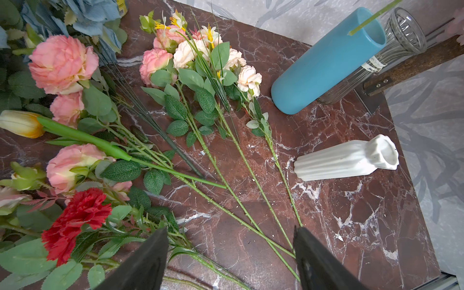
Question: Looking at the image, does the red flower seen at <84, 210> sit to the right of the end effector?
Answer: No

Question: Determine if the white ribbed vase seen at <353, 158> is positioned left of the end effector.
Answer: No

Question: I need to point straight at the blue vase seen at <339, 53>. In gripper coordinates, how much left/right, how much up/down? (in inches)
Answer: Right by 7 in; up by 4 in

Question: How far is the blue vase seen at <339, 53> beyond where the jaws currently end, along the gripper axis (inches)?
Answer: 10 in

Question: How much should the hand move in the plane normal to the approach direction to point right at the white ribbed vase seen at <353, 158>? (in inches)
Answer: Right by 8 in; down by 2 in

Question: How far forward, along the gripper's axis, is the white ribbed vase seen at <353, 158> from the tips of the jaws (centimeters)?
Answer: 17 cm

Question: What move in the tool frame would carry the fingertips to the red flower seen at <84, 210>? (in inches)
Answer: Left by 6 in; down by 2 in; forward by 2 in

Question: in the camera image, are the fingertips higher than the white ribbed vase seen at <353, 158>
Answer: No

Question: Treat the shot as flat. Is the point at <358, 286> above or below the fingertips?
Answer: Below

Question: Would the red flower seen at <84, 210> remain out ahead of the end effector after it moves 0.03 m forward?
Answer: Yes

